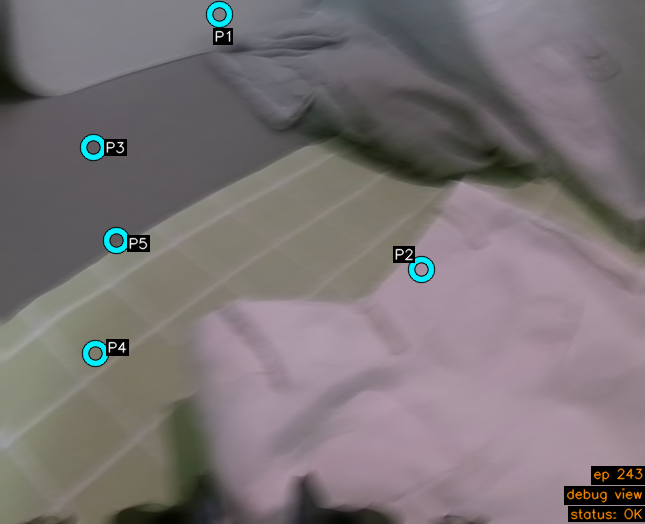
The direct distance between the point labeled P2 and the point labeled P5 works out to 18.2 centimeters.
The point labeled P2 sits 29.7 centimeters from the camera.
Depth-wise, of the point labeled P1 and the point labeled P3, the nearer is the point labeled P3.
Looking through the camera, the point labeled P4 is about 21.4 centimeters away.
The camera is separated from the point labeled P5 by 26.6 centimeters.
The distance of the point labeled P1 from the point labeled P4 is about 38.9 centimeters.
